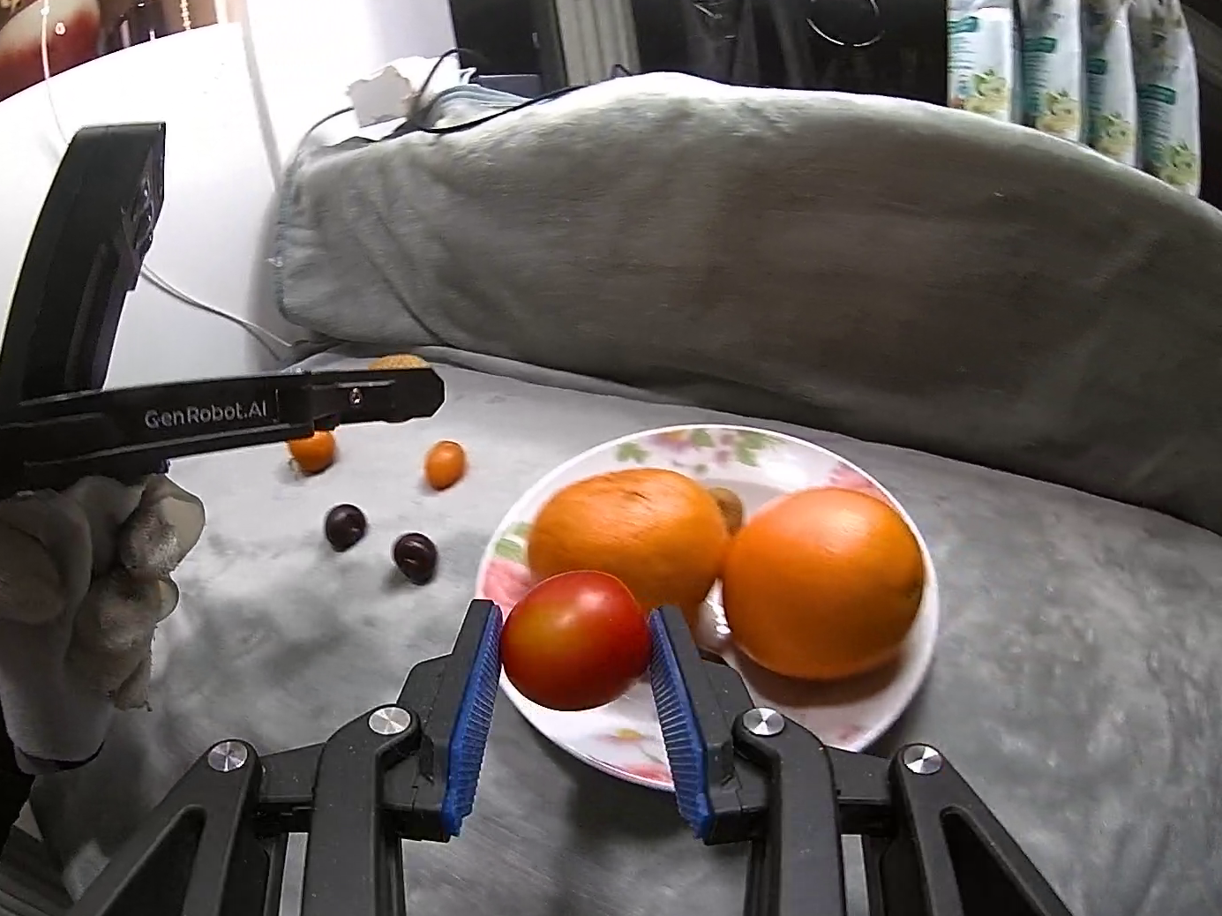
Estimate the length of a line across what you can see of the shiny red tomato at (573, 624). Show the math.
True size ~ 3.2 cm
Edge pixels: (568, 572), (582, 710)
Size in pixels = sqrt((582 - 568)**2 + (710 - 572)**2) = 139 px
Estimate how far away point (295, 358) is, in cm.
49.7
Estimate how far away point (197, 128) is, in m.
0.342
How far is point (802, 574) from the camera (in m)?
0.146
